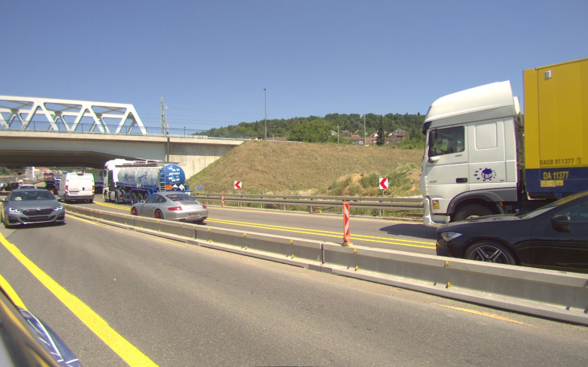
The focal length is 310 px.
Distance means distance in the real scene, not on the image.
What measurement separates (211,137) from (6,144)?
2424 centimetres

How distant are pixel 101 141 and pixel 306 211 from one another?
113ft

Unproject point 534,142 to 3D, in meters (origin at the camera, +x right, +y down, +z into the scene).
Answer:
(5.48, -0.86, 6.82)

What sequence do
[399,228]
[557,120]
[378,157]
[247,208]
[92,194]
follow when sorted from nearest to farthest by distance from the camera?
1. [557,120]
2. [399,228]
3. [247,208]
4. [92,194]
5. [378,157]

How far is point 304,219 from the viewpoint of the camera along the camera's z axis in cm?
1407

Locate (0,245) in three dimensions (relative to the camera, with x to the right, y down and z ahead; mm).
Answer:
(-7756, 1650, 8188)

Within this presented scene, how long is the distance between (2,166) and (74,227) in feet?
247

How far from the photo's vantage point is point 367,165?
45.1 metres

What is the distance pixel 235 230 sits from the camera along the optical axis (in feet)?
34.4

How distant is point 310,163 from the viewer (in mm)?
42143

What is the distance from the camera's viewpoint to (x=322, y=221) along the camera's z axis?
13.2 m

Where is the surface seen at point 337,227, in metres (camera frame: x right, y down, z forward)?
(1.72, 1.58, 10.97)

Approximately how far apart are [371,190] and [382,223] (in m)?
14.8

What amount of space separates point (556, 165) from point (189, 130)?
4276 cm

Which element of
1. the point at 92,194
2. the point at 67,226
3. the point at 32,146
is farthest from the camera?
the point at 32,146

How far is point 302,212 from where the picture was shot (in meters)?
17.2

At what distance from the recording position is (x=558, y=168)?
6.52 m

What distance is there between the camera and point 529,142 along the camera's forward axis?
22.6 feet

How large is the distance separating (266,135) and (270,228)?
3761 cm

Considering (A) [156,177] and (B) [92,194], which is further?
(B) [92,194]

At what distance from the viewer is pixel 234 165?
3754cm

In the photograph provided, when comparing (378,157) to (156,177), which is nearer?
(156,177)

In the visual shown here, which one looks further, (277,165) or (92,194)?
(277,165)
